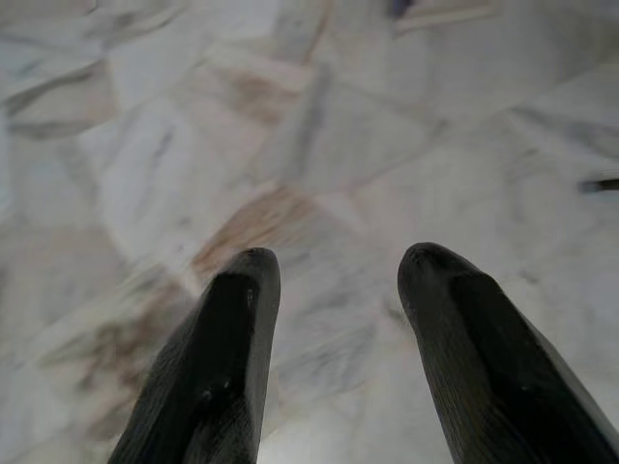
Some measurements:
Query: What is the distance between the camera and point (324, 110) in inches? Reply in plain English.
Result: It's roughly 36.5 inches from the lens.
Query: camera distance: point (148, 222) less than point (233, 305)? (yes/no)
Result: no
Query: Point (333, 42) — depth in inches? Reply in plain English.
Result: 39.6 inches.
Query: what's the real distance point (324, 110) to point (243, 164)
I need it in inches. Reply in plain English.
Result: Somewhere around 9.1 inches.
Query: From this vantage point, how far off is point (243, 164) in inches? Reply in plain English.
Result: It's roughly 35.7 inches from the lens.
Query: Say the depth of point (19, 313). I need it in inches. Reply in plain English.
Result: Approximately 33.7 inches.
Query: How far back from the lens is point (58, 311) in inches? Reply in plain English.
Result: 33.2 inches.
